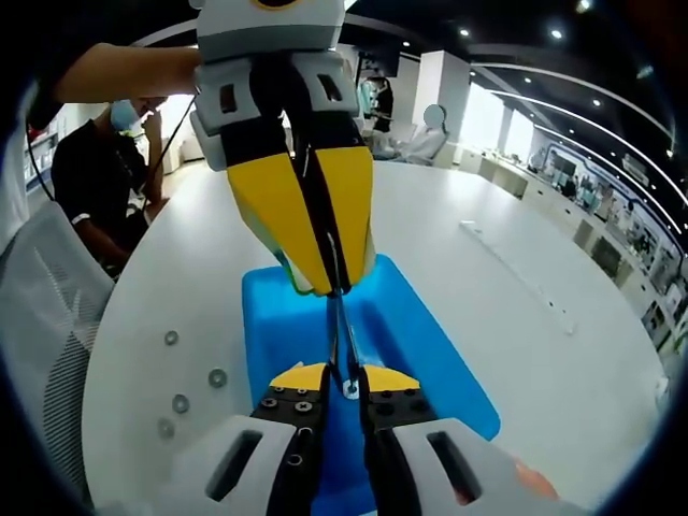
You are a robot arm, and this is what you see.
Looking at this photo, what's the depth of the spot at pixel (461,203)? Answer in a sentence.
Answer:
The distance between the lens and the spot at pixel (461,203) is 19.8 in.
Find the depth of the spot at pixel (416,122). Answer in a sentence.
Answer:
The distance between the lens and the spot at pixel (416,122) is 136.4 in.
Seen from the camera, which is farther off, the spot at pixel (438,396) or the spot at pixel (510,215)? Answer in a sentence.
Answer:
Of the spot at pixel (438,396) and the spot at pixel (510,215), the one farther from the camera is the spot at pixel (510,215).
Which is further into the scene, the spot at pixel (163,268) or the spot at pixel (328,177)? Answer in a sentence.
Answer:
Of the two, the spot at pixel (163,268) and the spot at pixel (328,177), the farther is the spot at pixel (163,268).
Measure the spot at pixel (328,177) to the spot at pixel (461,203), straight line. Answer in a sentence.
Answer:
The spot at pixel (328,177) and the spot at pixel (461,203) are 21.2 in apart.
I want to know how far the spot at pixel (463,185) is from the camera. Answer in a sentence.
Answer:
The camera sees the spot at pixel (463,185) at a depth of 26.2 in.
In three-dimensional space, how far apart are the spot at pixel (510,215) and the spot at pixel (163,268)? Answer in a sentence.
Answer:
The real-world distance between the spot at pixel (510,215) and the spot at pixel (163,268) is approximately 30.4 in.
